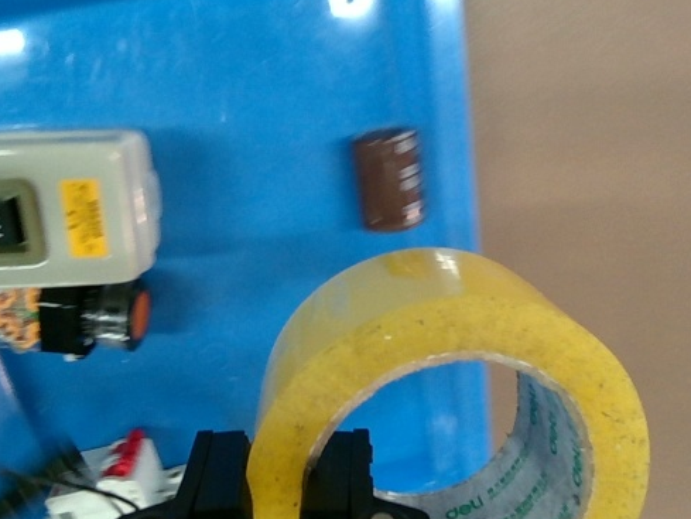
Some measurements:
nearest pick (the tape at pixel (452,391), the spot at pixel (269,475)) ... the spot at pixel (269,475)
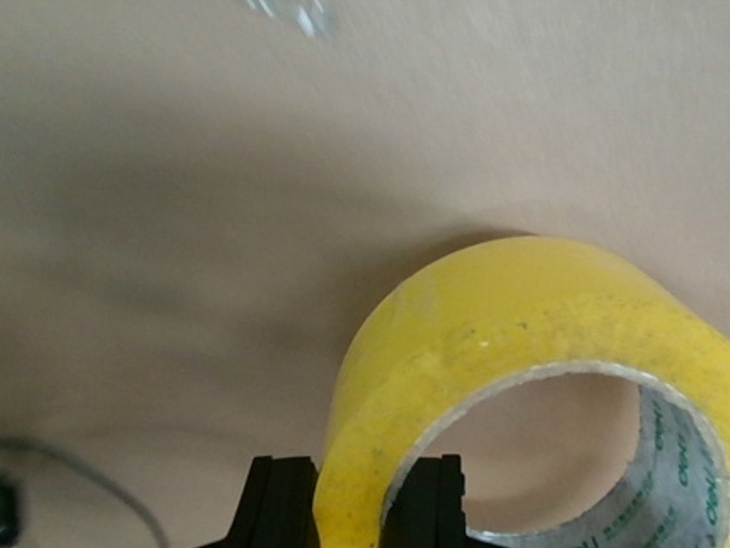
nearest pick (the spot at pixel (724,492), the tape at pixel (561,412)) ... the spot at pixel (724,492)
